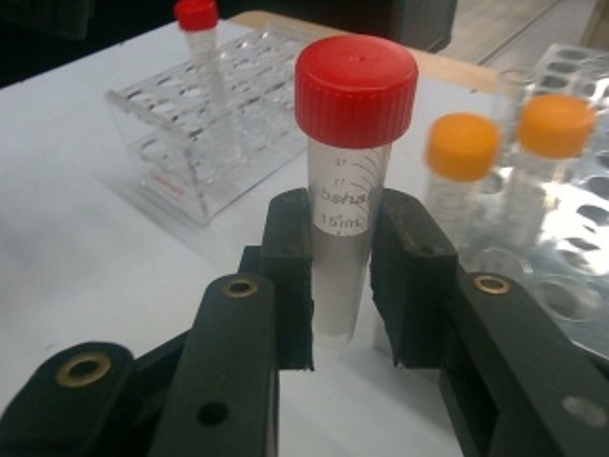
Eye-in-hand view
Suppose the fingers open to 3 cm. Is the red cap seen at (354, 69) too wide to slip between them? no
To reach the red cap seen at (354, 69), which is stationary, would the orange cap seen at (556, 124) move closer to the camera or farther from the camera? closer
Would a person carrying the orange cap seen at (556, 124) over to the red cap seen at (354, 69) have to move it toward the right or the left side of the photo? left
